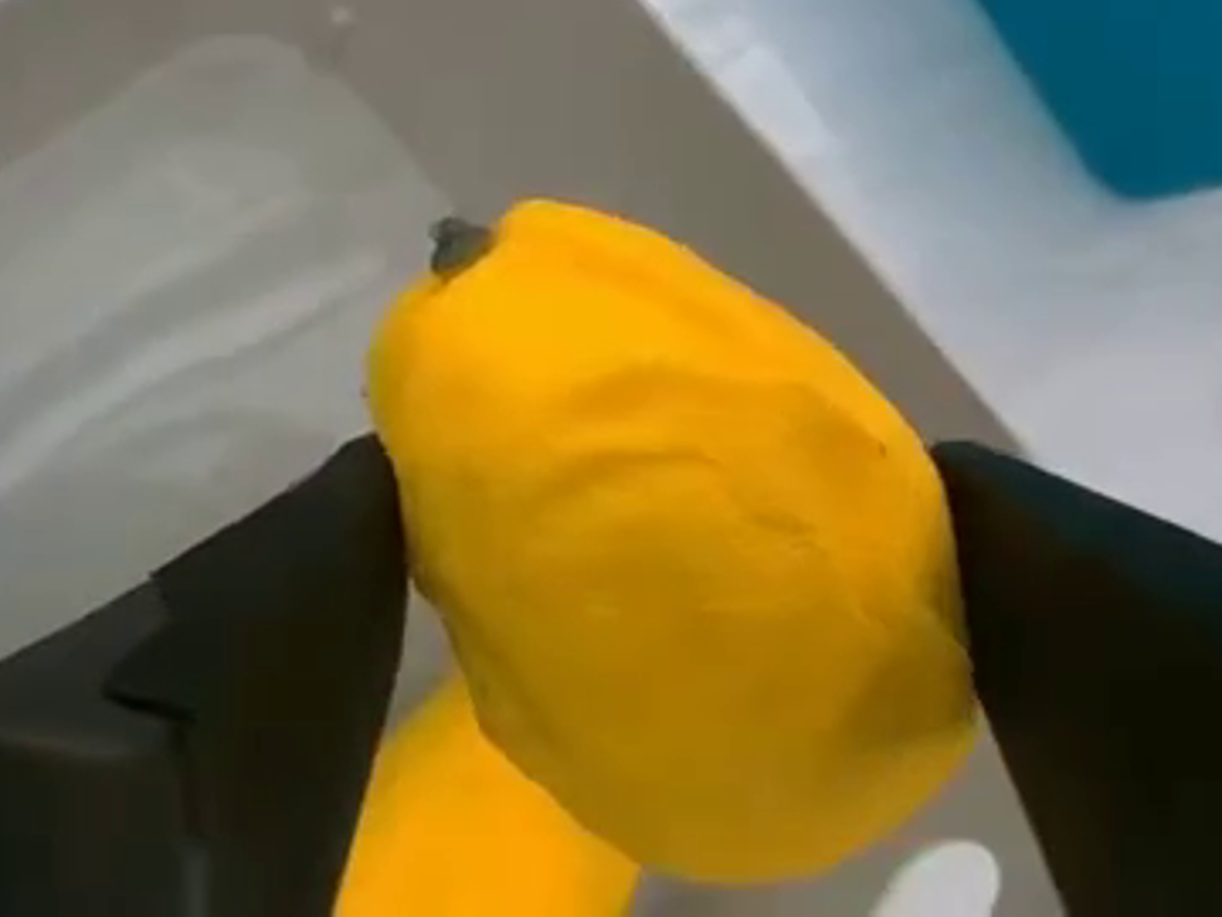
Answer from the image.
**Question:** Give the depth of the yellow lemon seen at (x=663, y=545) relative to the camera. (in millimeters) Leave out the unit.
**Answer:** 87

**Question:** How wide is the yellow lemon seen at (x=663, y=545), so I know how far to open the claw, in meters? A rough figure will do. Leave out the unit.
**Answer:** 0.06

